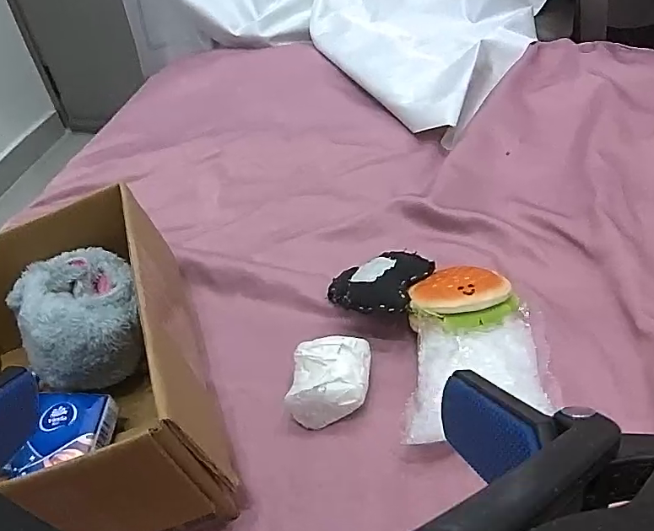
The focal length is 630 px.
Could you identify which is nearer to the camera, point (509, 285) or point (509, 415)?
point (509, 415)

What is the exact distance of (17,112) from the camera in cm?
152.4

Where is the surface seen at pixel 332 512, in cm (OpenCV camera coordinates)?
(0.5, 11.9, 28.7)

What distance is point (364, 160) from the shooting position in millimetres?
492

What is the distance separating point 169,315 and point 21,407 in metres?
0.214

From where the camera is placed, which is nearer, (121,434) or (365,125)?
(121,434)

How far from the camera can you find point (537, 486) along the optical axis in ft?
0.242

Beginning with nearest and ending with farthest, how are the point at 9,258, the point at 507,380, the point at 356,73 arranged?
the point at 507,380 → the point at 9,258 → the point at 356,73

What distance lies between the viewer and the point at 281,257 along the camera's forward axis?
0.428 meters

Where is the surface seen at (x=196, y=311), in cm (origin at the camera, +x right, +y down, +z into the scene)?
(-8.6, 3.1, 40.9)

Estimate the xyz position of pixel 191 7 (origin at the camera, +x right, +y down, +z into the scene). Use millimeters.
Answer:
(-155, -304, 684)

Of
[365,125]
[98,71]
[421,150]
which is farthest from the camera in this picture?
[98,71]

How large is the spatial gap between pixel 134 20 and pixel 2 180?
871 mm

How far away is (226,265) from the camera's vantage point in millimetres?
425

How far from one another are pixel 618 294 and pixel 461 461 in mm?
136

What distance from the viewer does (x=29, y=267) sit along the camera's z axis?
14.85 inches

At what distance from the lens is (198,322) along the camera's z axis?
400mm

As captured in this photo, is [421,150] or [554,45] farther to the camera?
[554,45]

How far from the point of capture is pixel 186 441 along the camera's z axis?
252 mm

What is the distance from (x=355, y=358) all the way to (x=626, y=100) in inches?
12.73

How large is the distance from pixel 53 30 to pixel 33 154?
35.1 centimetres

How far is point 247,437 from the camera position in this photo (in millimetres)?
330

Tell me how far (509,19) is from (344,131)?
0.265 m
